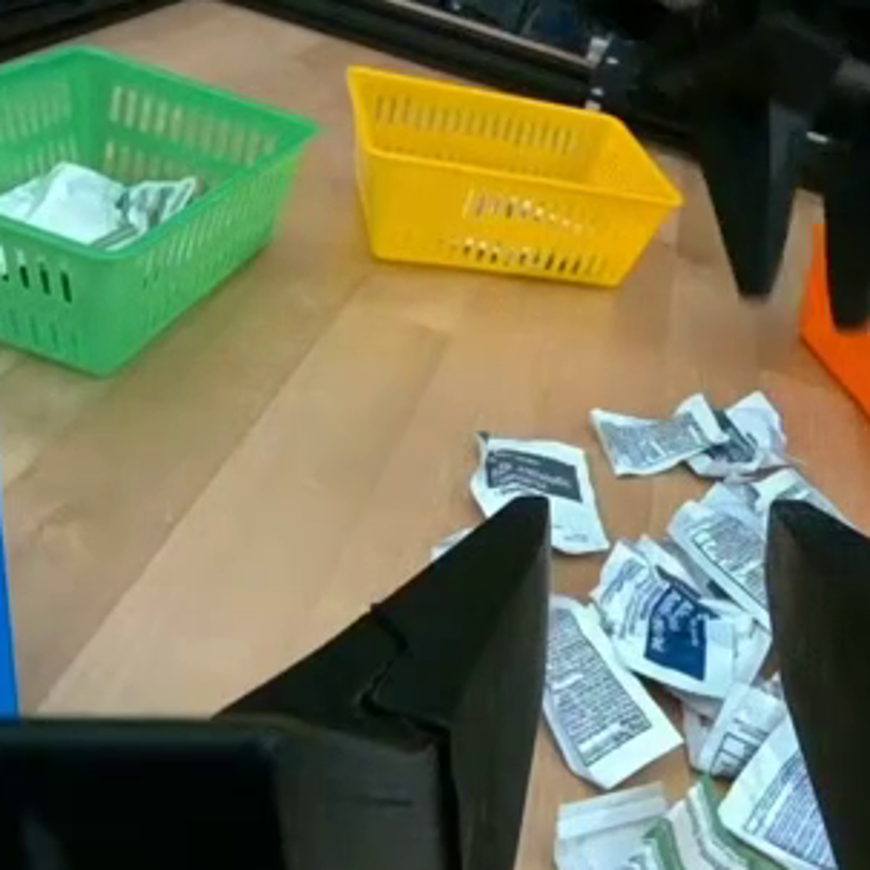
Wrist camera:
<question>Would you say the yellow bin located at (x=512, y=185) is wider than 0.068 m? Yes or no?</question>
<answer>Yes.</answer>
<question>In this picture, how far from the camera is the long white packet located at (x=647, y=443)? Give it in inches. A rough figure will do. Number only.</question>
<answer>14</answer>
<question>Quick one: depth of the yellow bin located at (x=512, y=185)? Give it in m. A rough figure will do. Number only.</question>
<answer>0.41</answer>
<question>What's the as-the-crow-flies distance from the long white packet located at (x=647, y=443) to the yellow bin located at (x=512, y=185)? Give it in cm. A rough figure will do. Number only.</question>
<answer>13</answer>
